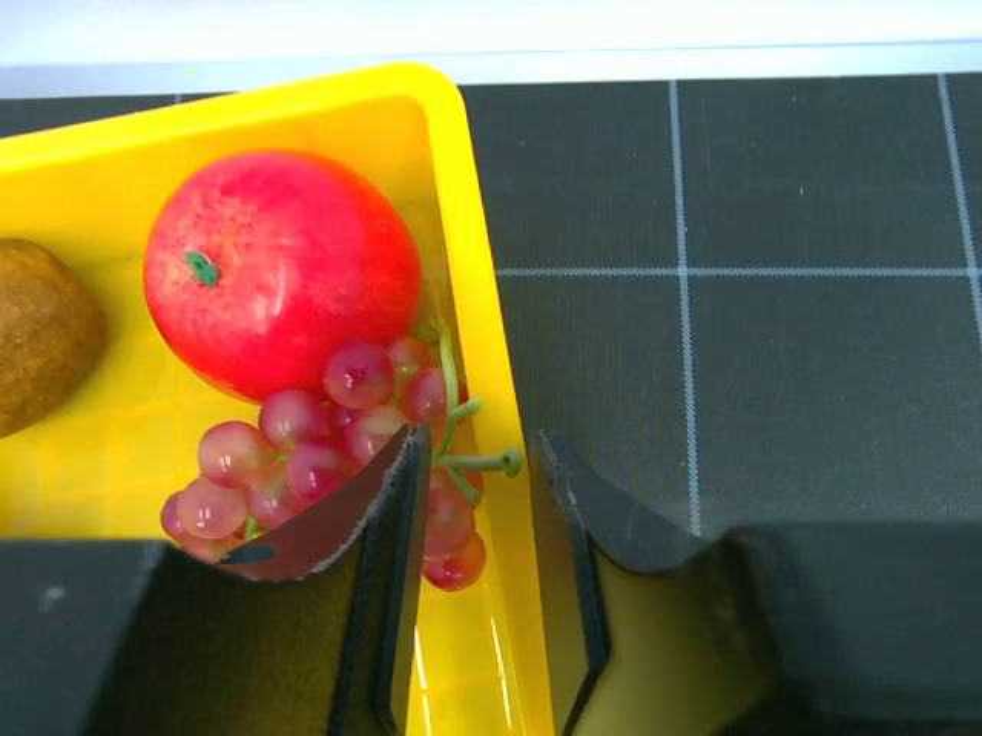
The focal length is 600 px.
If this photo were flipped vertically, which side of the red apple would the brown fruit seen at column 39, row 328 appear on, left or right?
Answer:
Left.
If the image is turned a quarter turn counterclockwise, does the red apple end up higher or lower than the brown fruit seen at column 39, row 328?
Answer:
Higher.
